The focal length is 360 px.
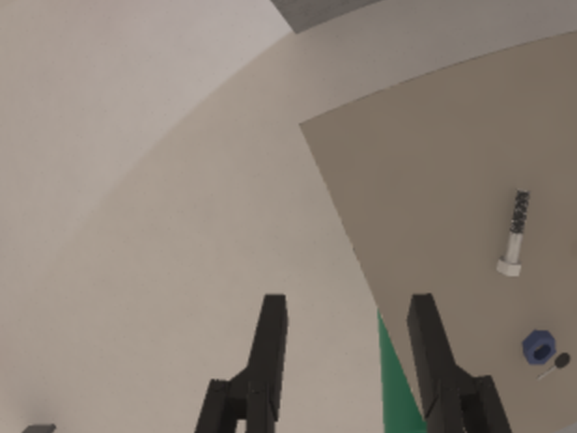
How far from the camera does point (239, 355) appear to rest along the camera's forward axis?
1381 mm

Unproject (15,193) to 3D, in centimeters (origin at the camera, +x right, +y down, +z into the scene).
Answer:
(-135.7, -14.7, 143.0)

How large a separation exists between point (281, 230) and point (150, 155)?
1.813 ft

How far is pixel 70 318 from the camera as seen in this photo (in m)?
1.548

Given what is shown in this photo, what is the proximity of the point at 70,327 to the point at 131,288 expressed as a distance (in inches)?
22.25

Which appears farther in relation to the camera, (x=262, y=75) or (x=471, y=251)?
(x=262, y=75)

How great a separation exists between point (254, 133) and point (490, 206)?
3.011ft

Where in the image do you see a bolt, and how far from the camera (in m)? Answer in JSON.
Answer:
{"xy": [514, 236], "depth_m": 0.305}

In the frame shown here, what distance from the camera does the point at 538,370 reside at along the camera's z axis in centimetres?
35.2

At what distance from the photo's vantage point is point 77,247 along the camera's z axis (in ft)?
4.644

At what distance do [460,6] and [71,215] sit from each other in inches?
65.98

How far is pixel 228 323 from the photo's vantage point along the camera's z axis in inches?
53.13

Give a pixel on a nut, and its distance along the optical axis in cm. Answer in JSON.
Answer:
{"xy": [542, 351], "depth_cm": 33.7}

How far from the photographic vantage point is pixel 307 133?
1.121 feet

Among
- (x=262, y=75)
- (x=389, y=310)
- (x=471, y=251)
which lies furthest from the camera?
(x=262, y=75)

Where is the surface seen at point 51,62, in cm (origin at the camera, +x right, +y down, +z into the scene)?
(-103.0, -67.8, 122.5)

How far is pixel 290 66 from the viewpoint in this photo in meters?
1.069

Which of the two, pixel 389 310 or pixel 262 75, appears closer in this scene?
pixel 389 310

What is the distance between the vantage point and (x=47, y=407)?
1.879 meters
